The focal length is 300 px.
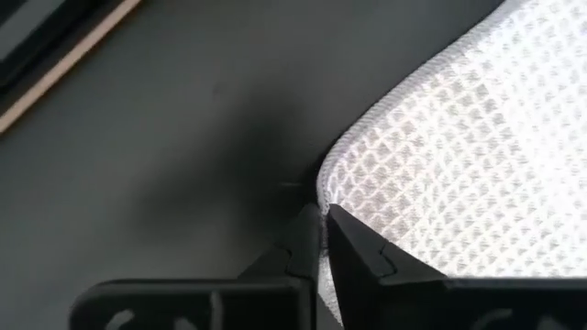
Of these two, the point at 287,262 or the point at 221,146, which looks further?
the point at 221,146

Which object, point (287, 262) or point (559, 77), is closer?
point (287, 262)

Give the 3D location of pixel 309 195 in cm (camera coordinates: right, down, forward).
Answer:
(0.6, 1.2, 12.7)

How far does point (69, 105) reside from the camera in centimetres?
11.1

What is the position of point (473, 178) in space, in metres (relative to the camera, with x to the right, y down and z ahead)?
(0.077, 0.005, 0.128)

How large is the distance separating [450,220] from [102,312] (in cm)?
13.2

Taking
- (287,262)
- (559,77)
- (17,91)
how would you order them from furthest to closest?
1. (559,77)
2. (17,91)
3. (287,262)

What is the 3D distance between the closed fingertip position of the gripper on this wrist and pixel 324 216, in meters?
0.008

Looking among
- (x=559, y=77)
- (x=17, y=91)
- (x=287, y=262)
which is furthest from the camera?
(x=559, y=77)

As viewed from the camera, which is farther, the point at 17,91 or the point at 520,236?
the point at 520,236

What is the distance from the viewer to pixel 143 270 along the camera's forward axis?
123mm

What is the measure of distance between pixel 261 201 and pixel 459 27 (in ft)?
0.367

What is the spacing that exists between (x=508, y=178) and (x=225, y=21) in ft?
0.450

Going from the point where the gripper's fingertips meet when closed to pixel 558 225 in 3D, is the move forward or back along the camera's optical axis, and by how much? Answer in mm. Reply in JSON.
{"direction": "forward", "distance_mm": 28}

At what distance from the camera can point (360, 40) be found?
0.121 meters

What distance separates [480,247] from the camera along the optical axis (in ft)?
0.442

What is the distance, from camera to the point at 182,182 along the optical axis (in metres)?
0.120

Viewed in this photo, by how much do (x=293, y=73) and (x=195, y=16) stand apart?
0.043m

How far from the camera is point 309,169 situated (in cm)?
12.6

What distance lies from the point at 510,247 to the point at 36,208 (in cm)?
20.4

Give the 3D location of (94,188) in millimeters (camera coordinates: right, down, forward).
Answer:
(-80, 8, 116)

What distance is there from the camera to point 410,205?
124 millimetres

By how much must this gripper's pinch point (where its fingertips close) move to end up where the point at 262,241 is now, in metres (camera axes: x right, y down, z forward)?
(-0.024, 0.013, 0.018)

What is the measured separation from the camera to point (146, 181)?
11.9 cm

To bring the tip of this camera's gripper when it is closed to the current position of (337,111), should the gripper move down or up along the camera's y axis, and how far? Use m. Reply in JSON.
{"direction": "up", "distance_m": 0.043}

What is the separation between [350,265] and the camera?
0.244 feet
